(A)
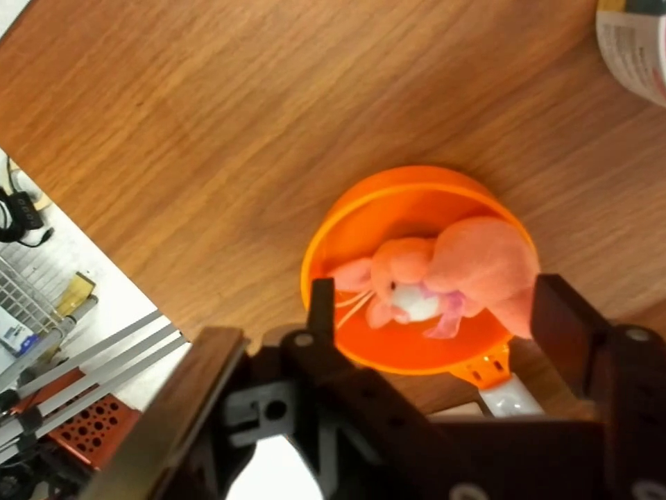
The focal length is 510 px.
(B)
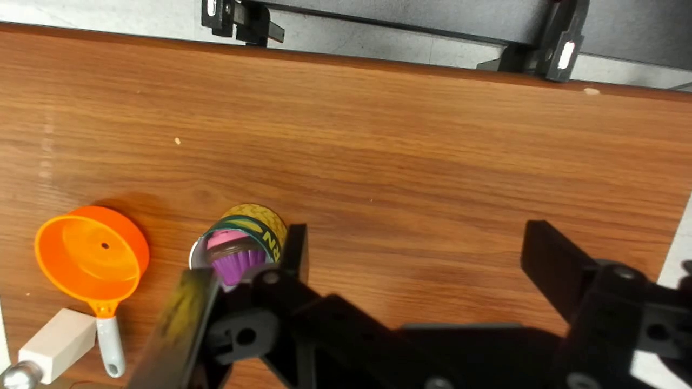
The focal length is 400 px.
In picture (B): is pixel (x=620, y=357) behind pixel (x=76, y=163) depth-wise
No.

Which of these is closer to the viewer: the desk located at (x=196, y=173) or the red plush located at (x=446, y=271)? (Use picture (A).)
The red plush.

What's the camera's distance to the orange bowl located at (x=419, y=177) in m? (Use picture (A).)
0.179 m.

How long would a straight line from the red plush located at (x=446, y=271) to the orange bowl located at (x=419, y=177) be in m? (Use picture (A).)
0.035 m.

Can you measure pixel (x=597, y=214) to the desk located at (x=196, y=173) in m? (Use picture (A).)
0.166 m.

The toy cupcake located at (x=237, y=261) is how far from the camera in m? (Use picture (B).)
0.298 m.

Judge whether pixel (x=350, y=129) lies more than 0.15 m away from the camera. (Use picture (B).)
Yes.

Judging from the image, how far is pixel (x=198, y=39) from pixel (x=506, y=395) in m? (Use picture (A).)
0.191 m.

